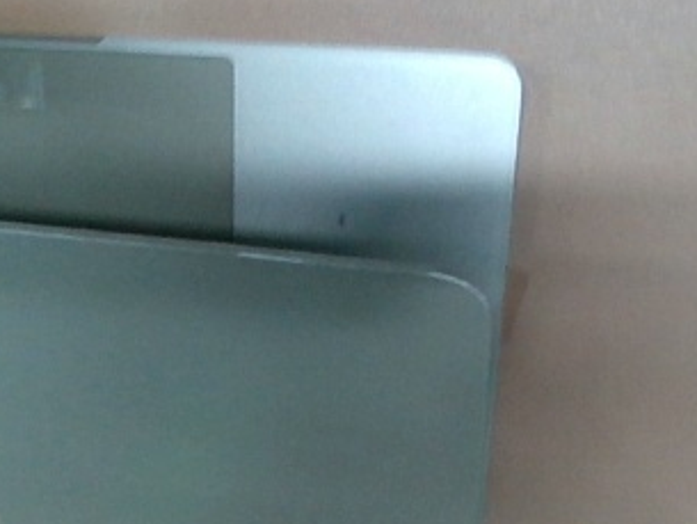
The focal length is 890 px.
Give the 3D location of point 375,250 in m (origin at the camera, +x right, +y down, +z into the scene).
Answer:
(0.008, -0.003, 0.265)

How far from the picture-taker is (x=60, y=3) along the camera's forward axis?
277 mm

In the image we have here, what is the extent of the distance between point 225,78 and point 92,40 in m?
0.046

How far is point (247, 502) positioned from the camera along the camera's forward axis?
0.285m

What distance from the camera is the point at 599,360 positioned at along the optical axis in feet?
0.880

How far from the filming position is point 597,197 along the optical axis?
0.259 meters

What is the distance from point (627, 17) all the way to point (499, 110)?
0.142 ft

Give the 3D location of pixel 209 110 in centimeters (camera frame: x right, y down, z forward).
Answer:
(-4.1, -4.4, 26.6)

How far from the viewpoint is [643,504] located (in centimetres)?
27.5

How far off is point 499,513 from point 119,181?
16.1 cm

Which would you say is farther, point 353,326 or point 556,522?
point 556,522

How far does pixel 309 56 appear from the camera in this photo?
258 mm

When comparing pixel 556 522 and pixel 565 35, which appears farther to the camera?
pixel 556 522

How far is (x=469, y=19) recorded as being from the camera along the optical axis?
0.256 meters

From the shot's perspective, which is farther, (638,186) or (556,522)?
(556,522)

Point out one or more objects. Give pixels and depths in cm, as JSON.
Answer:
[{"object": "lid", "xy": [81, 458], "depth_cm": 29.0}]

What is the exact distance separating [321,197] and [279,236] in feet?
0.058

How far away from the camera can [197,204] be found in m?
0.273
